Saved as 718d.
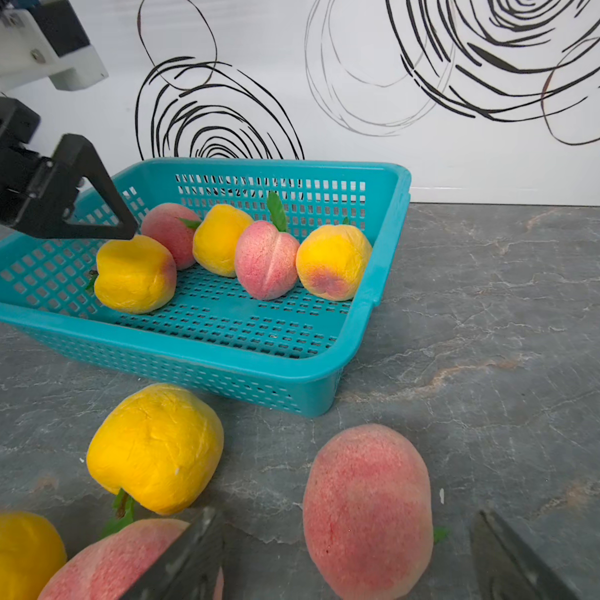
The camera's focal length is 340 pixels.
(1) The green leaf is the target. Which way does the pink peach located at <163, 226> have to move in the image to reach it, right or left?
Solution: right
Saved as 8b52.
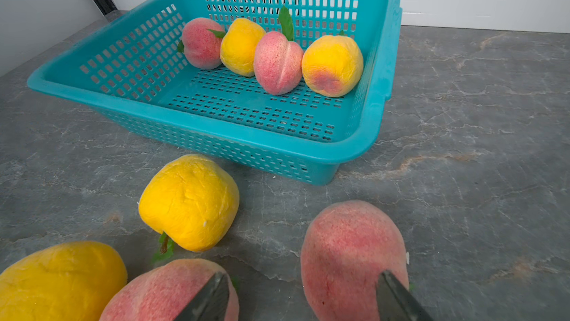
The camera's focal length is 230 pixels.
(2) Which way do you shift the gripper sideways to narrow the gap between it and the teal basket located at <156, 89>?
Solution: left
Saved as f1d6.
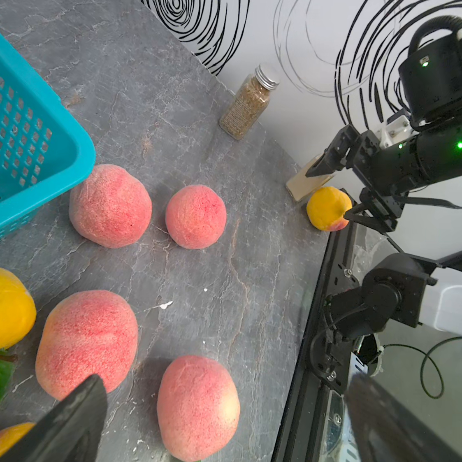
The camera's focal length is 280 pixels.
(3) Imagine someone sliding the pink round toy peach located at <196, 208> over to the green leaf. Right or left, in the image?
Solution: left
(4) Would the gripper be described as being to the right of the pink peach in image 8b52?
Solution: yep
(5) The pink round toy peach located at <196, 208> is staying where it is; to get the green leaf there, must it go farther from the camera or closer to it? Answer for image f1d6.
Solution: farther
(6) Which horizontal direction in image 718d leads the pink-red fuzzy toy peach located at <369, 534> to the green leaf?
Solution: left
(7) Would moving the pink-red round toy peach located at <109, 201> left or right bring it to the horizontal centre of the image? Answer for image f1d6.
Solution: right
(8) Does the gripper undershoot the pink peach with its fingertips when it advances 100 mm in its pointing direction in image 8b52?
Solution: yep
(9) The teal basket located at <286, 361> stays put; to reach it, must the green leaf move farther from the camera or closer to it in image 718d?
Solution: closer
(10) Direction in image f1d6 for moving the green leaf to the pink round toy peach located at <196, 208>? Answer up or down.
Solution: up
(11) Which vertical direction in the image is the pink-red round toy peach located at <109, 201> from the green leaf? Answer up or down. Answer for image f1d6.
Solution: up
